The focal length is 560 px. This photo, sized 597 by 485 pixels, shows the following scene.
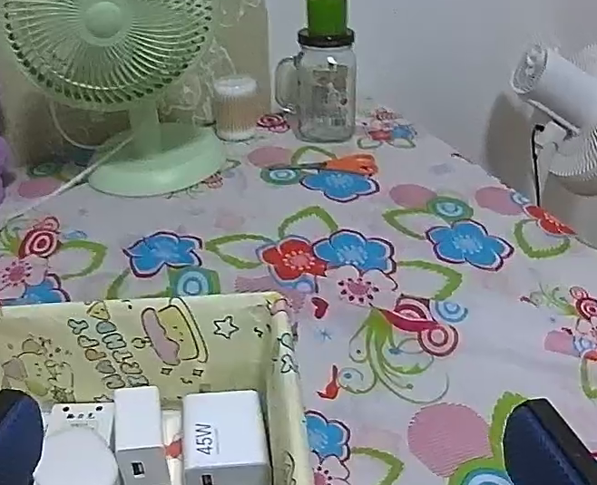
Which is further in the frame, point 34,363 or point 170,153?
point 170,153

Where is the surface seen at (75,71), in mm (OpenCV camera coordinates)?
(-210, -163, 481)

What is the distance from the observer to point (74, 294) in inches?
18.14

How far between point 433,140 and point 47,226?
1.608 feet

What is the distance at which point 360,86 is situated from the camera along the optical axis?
859mm

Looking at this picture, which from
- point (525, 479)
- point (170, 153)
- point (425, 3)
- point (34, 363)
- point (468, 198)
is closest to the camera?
point (525, 479)

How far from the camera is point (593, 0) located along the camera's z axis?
96.2cm

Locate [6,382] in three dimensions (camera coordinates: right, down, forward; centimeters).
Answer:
(-18.5, 9.0, 31.3)

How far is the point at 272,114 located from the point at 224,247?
337 mm

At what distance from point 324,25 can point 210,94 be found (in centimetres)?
17.9

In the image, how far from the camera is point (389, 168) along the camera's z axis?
0.647 m

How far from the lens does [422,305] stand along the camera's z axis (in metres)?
0.443

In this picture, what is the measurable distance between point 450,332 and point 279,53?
0.514 meters

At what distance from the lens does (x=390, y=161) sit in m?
0.662

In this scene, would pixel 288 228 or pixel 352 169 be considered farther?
pixel 352 169

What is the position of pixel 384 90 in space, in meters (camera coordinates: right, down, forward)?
(0.141, -0.247, 0.879)

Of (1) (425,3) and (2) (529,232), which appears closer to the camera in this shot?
(2) (529,232)

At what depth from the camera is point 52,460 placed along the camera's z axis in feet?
0.868

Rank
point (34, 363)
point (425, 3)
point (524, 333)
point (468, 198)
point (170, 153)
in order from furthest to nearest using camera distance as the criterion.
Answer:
point (425, 3) → point (170, 153) → point (468, 198) → point (524, 333) → point (34, 363)

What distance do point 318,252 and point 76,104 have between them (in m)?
0.287

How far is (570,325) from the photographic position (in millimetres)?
418

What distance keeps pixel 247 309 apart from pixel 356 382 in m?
0.116

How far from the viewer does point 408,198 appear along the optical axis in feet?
1.928
